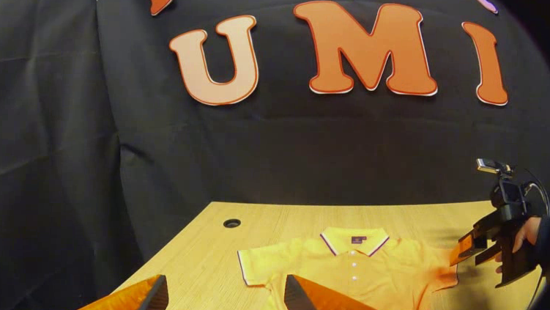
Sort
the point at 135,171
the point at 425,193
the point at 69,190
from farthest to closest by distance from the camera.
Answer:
the point at 135,171, the point at 425,193, the point at 69,190

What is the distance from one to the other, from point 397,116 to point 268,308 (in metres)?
0.629

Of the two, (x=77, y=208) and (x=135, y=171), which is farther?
(x=135, y=171)

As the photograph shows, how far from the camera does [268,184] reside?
79.9cm

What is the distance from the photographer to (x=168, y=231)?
32.43 inches

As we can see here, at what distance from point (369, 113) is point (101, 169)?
0.906 meters

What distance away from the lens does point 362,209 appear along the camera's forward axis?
713 millimetres

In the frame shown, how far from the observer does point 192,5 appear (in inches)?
25.37

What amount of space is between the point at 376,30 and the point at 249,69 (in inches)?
16.36

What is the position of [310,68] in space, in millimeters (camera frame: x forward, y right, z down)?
(627, 112, -279)

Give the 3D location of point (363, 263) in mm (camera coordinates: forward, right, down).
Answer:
(443, 210, 258)

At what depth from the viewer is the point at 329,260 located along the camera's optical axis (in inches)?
18.41

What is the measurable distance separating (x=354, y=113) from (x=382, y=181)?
0.841 ft

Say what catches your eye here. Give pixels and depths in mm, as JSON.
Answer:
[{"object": "table", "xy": [195, 254], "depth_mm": 518}, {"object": "shirt", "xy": [342, 269], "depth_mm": 431}]

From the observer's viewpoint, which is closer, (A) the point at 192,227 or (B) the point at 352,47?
(B) the point at 352,47

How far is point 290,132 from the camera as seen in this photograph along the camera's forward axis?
722mm

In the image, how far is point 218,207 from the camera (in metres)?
0.815

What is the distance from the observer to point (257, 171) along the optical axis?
0.792m
